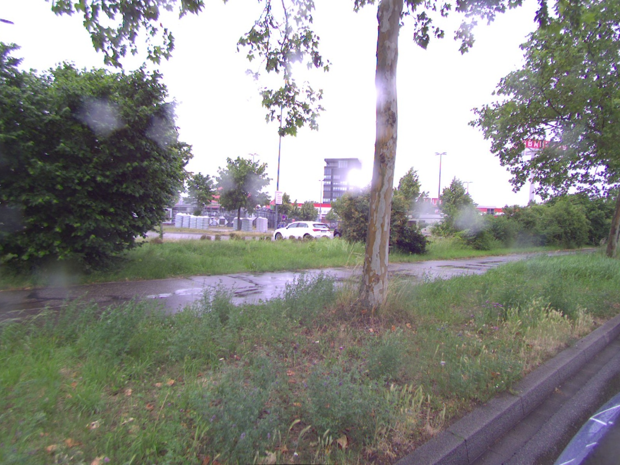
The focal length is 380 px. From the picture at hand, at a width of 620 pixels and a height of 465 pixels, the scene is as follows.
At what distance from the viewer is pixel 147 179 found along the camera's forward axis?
31.5 ft

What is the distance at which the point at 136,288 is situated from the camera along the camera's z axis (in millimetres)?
7635

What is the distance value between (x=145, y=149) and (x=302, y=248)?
8.67 meters

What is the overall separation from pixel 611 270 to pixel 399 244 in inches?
354

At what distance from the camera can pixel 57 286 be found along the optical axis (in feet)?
24.7

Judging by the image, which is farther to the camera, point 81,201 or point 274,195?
point 274,195

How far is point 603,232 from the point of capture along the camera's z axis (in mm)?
38462

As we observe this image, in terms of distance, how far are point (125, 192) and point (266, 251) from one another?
778 cm

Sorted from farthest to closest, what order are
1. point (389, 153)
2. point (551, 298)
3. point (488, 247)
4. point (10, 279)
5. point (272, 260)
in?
point (488, 247) → point (272, 260) → point (10, 279) → point (551, 298) → point (389, 153)

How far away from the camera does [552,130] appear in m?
16.3

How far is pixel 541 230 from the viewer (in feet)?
102

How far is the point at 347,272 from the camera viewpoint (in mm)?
5256

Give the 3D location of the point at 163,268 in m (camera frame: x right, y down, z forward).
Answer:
(-3.69, 0.86, 9.50)

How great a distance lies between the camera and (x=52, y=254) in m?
8.42

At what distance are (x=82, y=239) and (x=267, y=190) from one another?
29596mm

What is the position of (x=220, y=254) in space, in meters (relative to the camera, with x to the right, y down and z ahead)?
(-3.41, 0.81, 14.41)

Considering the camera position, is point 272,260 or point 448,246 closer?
point 272,260

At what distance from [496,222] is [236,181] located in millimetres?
22385

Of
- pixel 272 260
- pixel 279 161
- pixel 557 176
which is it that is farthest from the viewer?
pixel 279 161

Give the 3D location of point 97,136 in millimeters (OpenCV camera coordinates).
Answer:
(-4421, -1923, 7783)

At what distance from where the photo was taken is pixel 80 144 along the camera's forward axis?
7.92m

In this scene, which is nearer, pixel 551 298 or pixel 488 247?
pixel 551 298

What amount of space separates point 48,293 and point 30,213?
282 cm
